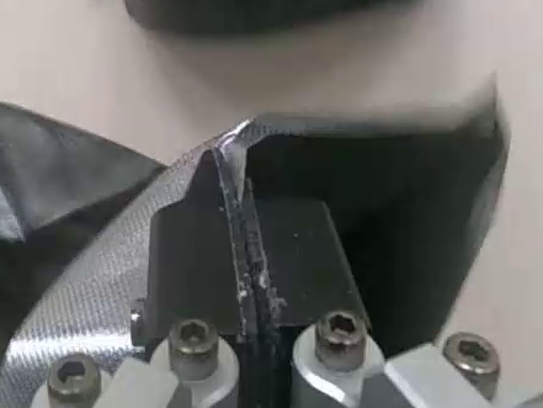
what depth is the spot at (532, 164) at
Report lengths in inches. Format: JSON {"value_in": 20.6}
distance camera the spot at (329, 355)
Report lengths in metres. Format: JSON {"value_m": 0.097}
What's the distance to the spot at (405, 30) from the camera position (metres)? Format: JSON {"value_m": 0.489}
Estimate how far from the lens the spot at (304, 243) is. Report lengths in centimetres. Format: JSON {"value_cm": 12.1}
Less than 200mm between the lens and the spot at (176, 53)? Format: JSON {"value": false}
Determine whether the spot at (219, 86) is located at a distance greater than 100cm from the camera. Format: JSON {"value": false}
